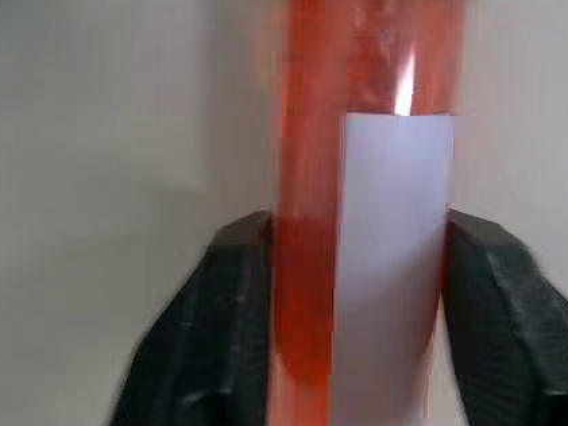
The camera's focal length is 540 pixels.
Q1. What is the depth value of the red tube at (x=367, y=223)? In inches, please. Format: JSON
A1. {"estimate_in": 3.3}

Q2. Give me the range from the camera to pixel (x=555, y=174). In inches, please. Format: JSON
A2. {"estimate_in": 3.7}

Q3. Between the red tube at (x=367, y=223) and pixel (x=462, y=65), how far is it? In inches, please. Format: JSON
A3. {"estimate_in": 1.3}

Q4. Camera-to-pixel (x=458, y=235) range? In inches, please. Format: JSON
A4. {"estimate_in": 3.5}

